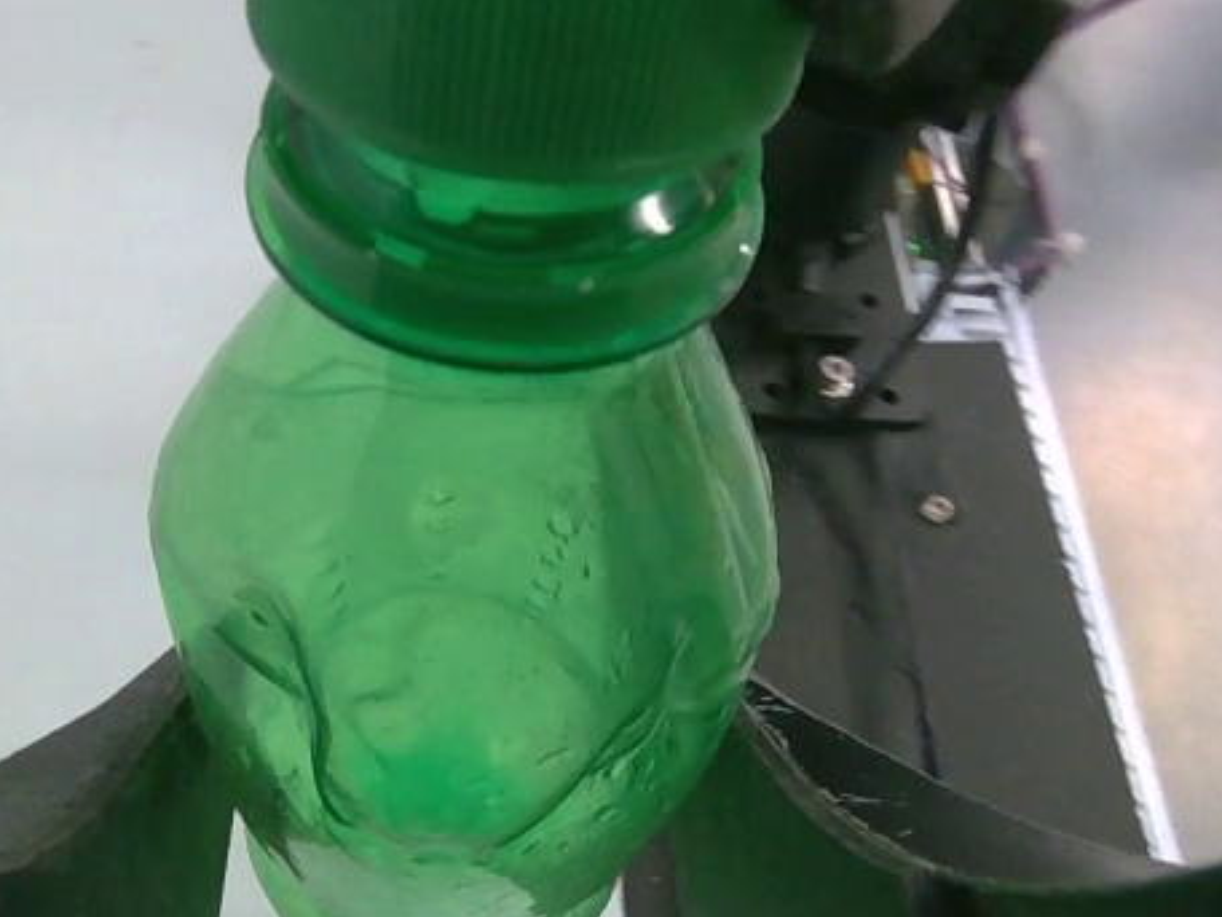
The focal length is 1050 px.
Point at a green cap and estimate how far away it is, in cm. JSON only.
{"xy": [494, 22], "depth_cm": 5.4}
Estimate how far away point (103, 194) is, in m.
0.379
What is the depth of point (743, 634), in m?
0.097
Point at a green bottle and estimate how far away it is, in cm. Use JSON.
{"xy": [464, 540], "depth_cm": 8.1}
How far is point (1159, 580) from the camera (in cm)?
33.8
